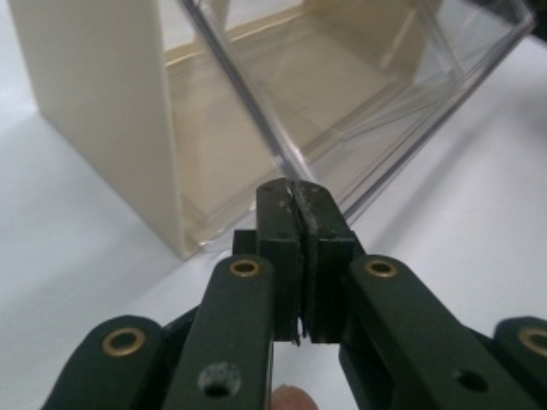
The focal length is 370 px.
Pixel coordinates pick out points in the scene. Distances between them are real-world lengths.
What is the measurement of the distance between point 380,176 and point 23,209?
6.26 inches

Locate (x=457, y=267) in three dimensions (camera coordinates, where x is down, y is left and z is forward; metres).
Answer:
(0.036, -0.106, 0.221)

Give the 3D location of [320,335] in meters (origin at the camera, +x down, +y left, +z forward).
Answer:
(0.030, -0.011, 0.086)

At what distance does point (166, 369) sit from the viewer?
61 mm

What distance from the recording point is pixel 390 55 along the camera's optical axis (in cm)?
32.9

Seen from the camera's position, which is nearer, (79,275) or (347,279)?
(347,279)

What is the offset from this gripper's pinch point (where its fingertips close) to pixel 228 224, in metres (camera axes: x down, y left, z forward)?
(0.008, 0.027, 0.079)

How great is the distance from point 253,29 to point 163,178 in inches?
8.27

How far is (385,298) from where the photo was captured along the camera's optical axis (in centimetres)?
6.8

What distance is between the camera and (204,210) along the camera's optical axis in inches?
7.55

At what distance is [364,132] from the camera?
272 mm

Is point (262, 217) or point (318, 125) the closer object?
point (262, 217)

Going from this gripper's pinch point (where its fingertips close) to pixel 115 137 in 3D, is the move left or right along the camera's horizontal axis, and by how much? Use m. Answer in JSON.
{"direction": "left", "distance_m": 0.070}

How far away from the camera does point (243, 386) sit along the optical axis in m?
0.049

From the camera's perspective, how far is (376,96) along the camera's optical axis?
0.300 m

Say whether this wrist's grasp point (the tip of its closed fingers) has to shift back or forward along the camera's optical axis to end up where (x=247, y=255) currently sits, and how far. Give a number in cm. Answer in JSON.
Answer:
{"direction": "back", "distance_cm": 3.2}

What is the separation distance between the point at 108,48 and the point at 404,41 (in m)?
0.267

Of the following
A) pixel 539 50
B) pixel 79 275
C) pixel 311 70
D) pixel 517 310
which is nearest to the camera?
pixel 79 275

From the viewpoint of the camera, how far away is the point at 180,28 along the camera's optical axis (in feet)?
0.885

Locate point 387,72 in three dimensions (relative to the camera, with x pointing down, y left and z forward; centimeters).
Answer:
(-11.5, -9.8, 32.7)

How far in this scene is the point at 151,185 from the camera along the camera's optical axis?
0.155 metres

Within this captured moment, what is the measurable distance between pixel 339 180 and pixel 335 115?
0.059 m

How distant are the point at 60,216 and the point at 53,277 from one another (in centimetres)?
3.2

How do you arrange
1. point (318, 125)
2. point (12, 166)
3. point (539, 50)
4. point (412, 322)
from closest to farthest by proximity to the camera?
point (412, 322)
point (12, 166)
point (318, 125)
point (539, 50)

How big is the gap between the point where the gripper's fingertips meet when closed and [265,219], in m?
0.022

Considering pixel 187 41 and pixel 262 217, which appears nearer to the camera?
pixel 262 217

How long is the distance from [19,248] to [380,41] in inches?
12.27
